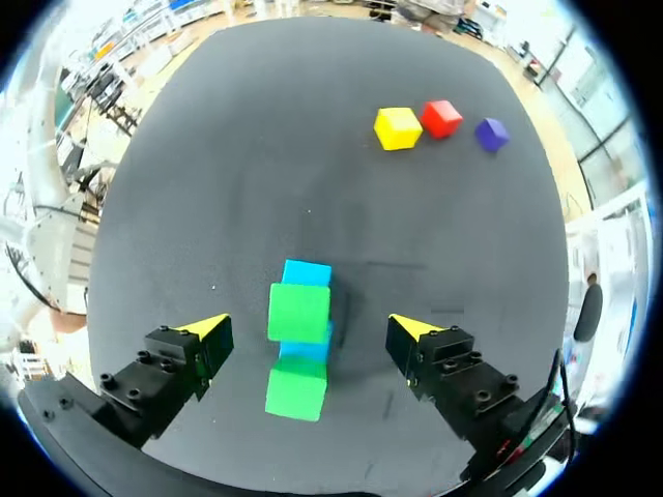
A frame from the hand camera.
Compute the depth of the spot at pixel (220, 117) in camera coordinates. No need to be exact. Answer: roughly 0.21 m
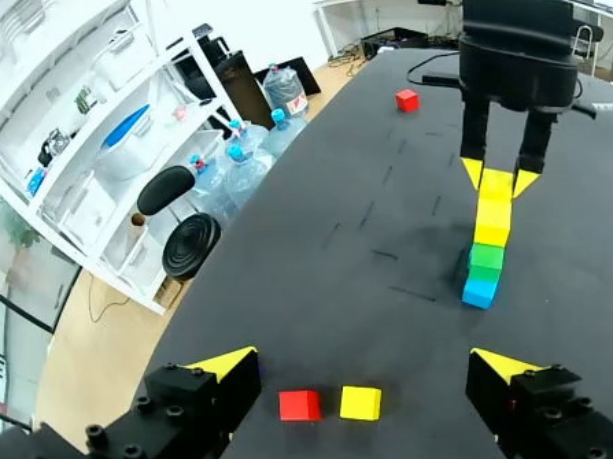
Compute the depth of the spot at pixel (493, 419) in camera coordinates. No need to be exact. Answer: roughly 0.06 m
